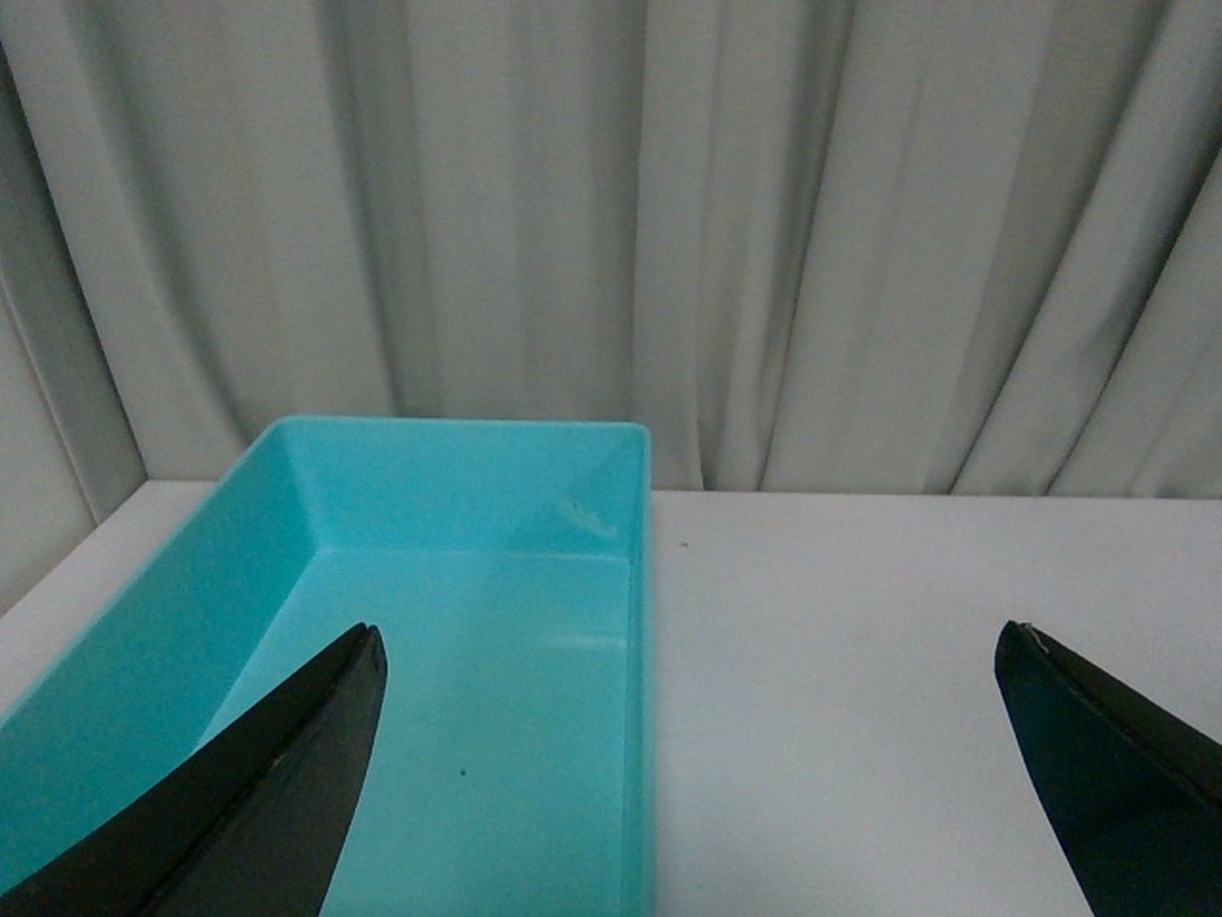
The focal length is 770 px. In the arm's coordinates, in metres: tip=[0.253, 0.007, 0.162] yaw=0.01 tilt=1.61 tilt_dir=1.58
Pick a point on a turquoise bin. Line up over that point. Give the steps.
Turquoise bin: pixel (461, 629)
Going straight down, the gripper lands: below the picture
Gap right in the picture ≈ -0.091 m
Gap up in the picture ≈ 0.275 m
Picture right, in the arm's axes = (cos(yaw), sin(yaw)) = (cos(0.01), sin(0.01)) = (1.000, 0.010)
Picture up, in the arm's axes = (-sin(yaw), cos(yaw)) = (-0.010, 1.000)
Move = gap right × picture right + gap up × picture up = -0.091 × (1.000, 0.010) + 0.275 × (-0.010, 1.000) = (-0.094, 0.274) m
Goal = tip + move = (0.253, 0.007) + (-0.094, 0.274) = (0.159, 0.281) m
Distance to move = √((-0.094)² + 0.274²) = 0.290 m
Lined up already (within 0.02 m)? 0.290 ≥ 0.02, so no
